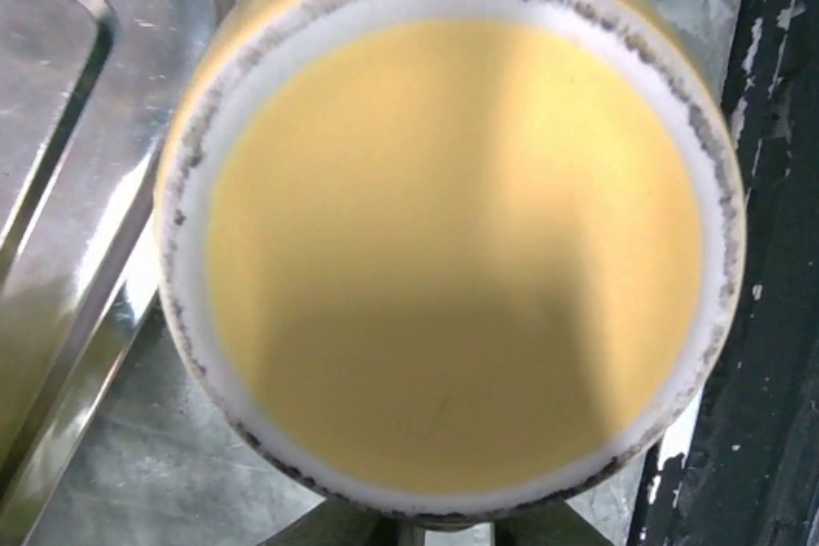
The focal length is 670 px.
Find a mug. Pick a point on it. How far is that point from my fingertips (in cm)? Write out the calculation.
Where the fingertips would meet: at (462, 438), depth ≈ 14.9 cm
Mug: at (451, 217), depth ≈ 6.6 cm
Ahead = object depth − fingertip depth = 6.6 − 14.9 = -8.3 cm
Right of the fingertips ≈ 0.2 cm
Down from the fingertips ≈ -3.1 cm
Straight-line distance = √(ahead² + right² + down²) = √((-8.3)² + 0.2² + (-3.1)²) = 8.9 cm
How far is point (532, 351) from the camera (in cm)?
7.1
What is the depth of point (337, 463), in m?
0.074
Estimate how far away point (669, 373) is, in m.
0.073
